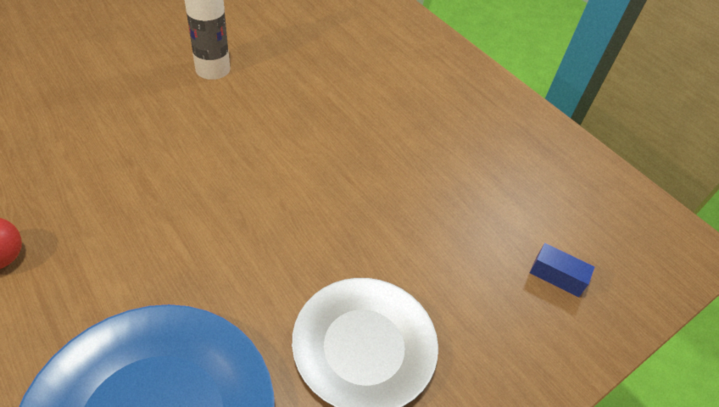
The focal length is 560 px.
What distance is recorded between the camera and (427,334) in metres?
0.678

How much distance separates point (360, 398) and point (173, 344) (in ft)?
0.738

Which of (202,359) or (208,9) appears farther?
(208,9)

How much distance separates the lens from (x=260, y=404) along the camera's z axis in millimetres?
602

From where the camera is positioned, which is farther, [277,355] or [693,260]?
[693,260]

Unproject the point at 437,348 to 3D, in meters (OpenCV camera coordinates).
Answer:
(0.092, 0.173, 0.664)

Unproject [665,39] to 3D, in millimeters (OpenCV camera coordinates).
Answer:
(761, -408, 1390)

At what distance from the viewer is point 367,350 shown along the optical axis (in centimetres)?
67.0

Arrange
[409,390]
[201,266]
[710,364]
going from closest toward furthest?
[409,390], [201,266], [710,364]

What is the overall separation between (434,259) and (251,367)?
0.288 m

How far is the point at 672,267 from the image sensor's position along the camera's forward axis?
0.802 meters

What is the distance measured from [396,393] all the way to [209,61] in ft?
2.051

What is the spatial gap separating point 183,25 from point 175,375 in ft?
2.306

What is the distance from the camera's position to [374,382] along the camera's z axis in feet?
2.118

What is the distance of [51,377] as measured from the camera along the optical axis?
0.598 m

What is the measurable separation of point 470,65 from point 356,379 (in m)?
0.669

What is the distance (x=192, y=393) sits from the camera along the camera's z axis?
24.33 inches

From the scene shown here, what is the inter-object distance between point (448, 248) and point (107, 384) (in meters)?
0.459

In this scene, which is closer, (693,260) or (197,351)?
(197,351)

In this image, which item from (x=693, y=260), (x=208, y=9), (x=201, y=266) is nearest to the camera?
(x=201, y=266)

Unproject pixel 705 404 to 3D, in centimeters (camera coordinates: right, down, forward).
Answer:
(100.1, 58.4, 161.9)

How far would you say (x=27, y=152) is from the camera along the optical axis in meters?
0.825

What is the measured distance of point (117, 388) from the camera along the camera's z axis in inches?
24.14
